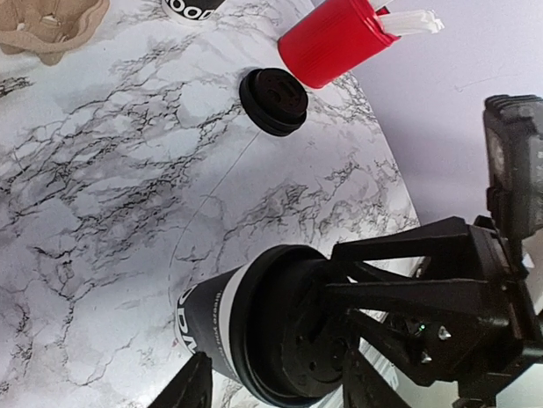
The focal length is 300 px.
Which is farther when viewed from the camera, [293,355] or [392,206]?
[392,206]

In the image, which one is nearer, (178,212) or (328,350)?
(328,350)

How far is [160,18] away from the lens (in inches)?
10.90

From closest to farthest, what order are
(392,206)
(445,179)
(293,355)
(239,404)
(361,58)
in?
(293,355), (239,404), (361,58), (392,206), (445,179)

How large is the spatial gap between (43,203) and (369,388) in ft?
0.718

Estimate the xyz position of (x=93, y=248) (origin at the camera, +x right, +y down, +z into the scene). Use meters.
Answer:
(-0.127, 0.031, 0.185)

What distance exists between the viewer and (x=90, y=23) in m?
0.176

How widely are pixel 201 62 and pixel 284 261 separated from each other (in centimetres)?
25.5

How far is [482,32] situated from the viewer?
40.9 centimetres

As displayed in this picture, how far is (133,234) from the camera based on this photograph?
0.681 ft

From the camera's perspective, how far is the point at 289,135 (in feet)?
1.177

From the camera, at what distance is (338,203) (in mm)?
385

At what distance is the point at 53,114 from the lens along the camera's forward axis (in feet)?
0.605

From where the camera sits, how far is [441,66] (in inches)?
19.33

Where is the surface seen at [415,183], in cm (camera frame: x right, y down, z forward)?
(31.9, -4.7, 60.7)

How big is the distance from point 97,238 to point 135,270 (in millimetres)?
37

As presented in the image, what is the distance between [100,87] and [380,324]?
0.273 m

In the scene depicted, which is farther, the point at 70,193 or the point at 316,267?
the point at 70,193

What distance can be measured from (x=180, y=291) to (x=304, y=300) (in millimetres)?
125

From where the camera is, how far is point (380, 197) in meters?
0.469

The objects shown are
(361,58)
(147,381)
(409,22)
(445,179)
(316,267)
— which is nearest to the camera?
(316,267)

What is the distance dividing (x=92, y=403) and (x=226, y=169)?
0.760 ft

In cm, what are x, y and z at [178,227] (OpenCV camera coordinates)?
(-7.6, 1.9, 23.4)
